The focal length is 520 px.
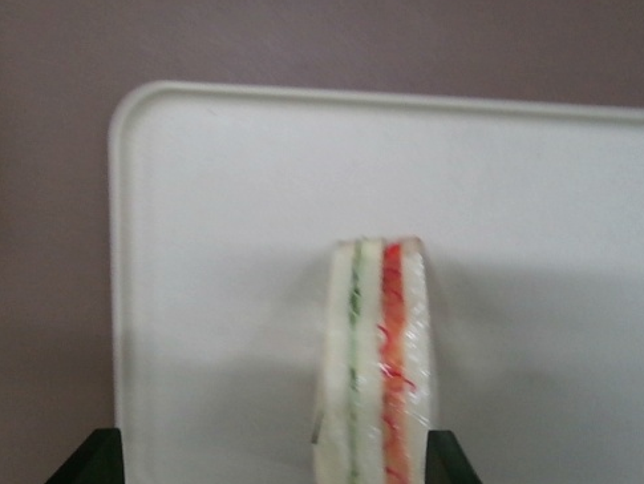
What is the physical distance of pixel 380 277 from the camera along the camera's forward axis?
26.3 cm

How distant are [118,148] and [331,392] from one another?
179mm

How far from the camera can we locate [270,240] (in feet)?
0.967

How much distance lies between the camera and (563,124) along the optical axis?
0.271 metres

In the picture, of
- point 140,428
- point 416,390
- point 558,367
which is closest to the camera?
point 416,390

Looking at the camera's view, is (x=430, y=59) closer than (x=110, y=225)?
Yes

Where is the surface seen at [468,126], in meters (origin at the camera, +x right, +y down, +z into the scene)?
(0.077, -0.060, 0.276)

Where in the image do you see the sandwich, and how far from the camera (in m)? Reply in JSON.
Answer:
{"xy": [375, 384], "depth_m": 0.235}

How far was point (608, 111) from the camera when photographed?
26.8cm

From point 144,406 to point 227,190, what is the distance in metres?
0.147

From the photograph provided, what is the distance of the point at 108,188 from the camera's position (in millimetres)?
300

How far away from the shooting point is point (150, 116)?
0.949 ft

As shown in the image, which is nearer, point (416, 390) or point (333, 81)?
point (416, 390)

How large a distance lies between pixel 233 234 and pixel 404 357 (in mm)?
121

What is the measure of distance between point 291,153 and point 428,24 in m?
0.096

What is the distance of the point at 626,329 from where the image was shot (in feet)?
0.933

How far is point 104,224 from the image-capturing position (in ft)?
0.998

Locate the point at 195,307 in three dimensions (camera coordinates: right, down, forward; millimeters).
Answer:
(-75, 39, 305)
